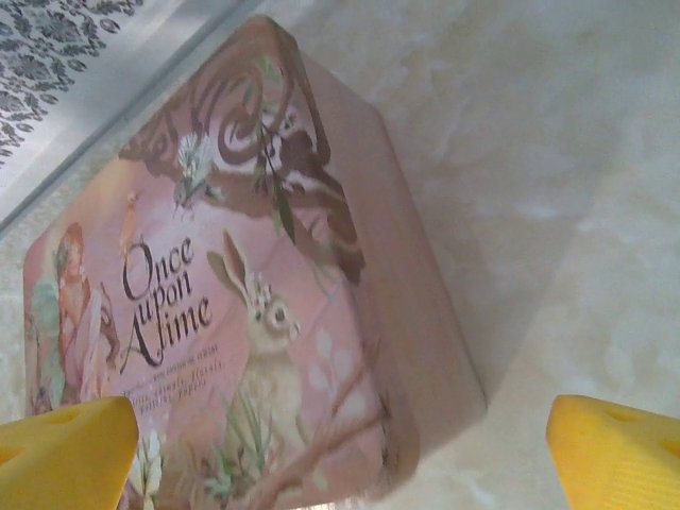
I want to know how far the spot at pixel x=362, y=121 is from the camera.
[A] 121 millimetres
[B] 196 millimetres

B

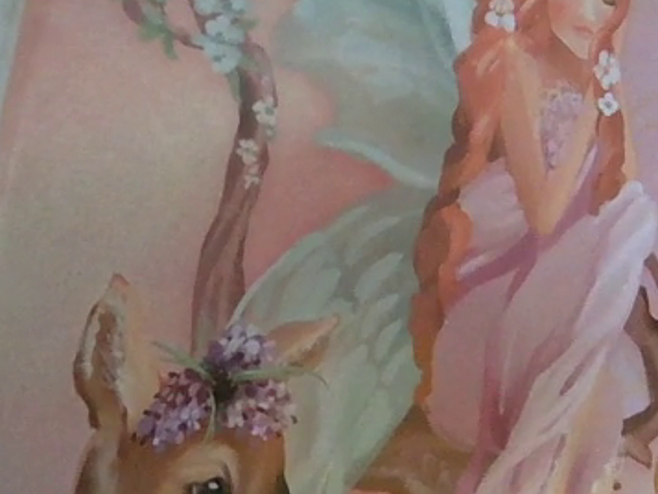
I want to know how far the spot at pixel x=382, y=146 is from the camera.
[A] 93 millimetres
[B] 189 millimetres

A

